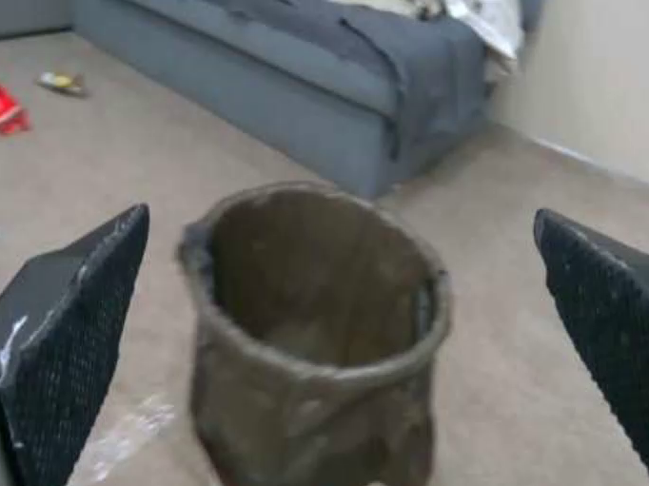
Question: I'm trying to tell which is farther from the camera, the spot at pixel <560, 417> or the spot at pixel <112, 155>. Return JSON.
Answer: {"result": "spot at pixel <112, 155>"}

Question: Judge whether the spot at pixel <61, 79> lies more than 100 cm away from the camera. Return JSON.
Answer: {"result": true}

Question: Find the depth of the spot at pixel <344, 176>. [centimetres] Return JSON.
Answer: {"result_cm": 111.2}

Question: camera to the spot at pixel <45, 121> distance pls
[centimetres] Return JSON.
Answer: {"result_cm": 114.6}

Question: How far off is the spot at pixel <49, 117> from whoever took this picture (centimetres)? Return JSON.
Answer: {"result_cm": 116.7}

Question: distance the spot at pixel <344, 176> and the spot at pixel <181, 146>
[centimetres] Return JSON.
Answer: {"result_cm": 41.7}

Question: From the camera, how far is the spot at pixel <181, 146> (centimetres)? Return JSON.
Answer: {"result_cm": 115.4}

